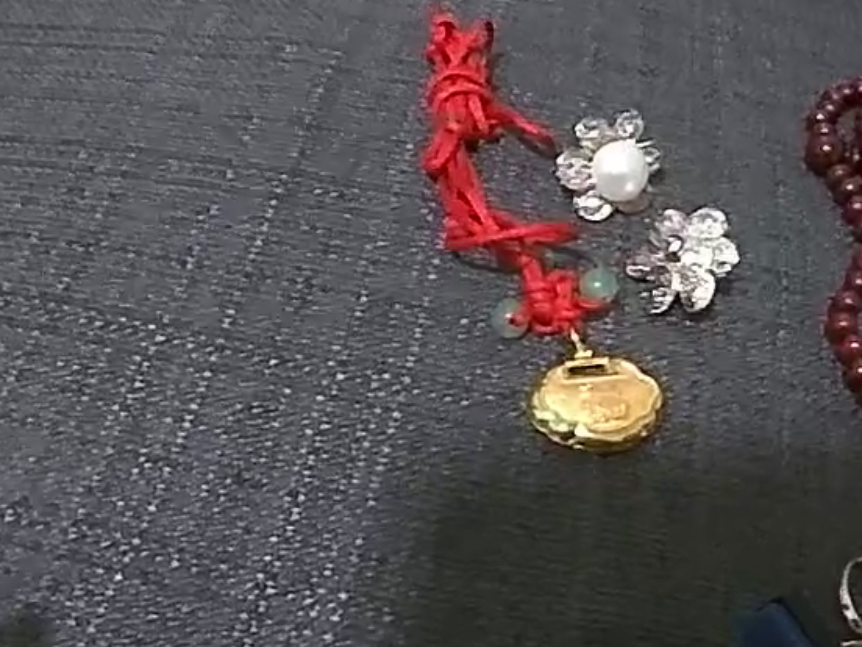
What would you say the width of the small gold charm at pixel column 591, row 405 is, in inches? Maybe 0.7 in.
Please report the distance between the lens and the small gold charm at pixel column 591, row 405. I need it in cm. Around 14.4 cm.
